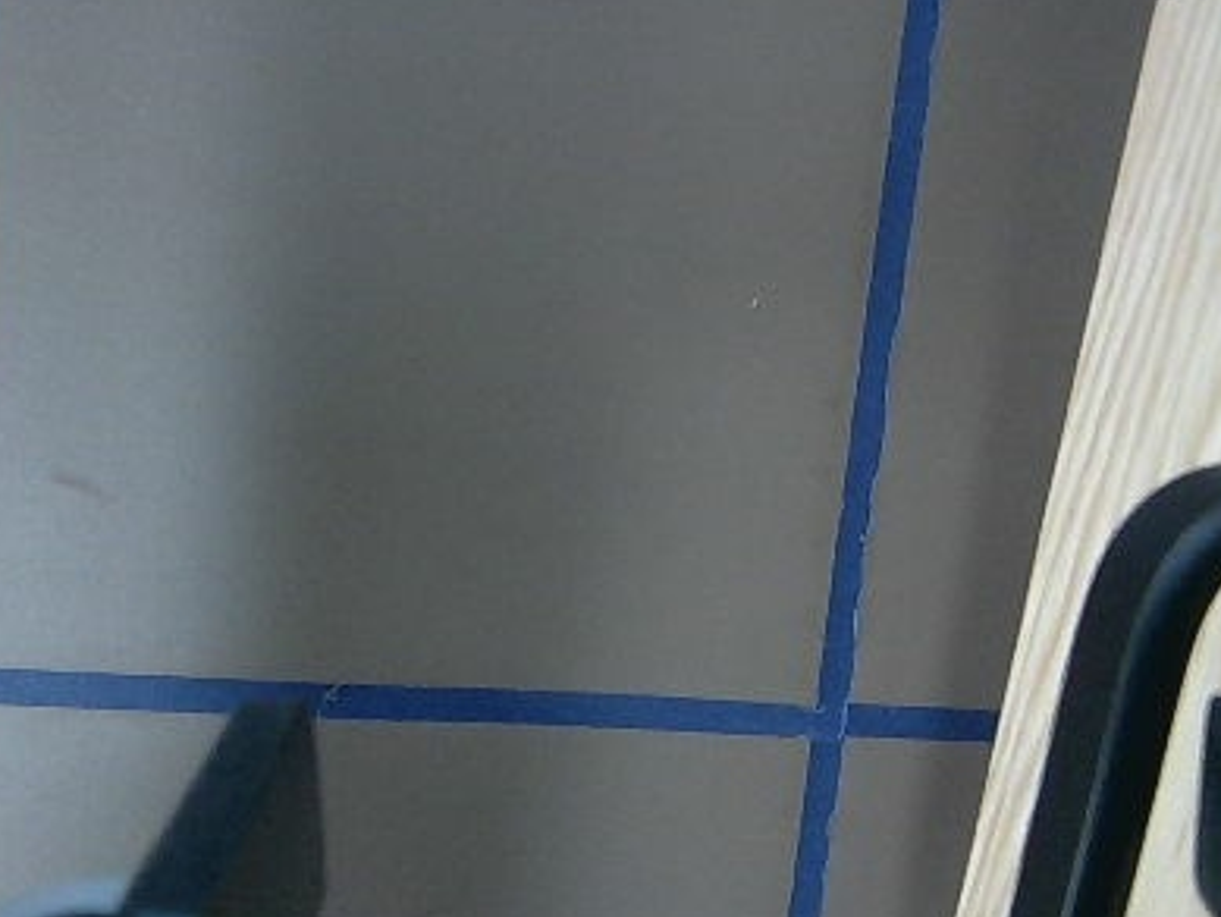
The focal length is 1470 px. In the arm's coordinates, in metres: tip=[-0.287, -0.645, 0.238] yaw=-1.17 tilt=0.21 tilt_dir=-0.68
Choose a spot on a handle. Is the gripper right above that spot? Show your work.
Handle: at (1103, 727)
Where the gripper would land: (556, 427)
Offset right in the image ≈ 0.035 m
Offset up in the image ≈ 0.003 m
Image right, in the arm's axes = (cos(yaw), sin(yaw)) = (cos(-1.17), sin(-1.17)) = (0.390, -0.921)
Image up, in the arm's axes = (-sin(yaw), cos(yaw)) = (0.921, 0.390)
Move = offset right × image right + offset up × image up = 0.035 × (0.390, -0.921) + 0.003 × (0.921, 0.390) = (0.016, -0.031) m
Goal = tip + move = (-0.287, -0.645) + (0.016, -0.031) = (-0.271, -0.676) m
Length of the move = √(0.016² + (-0.031)²) = 0.035 m
Lined up (within 0.02 m)? 0.035 ≥ 0.02, so no
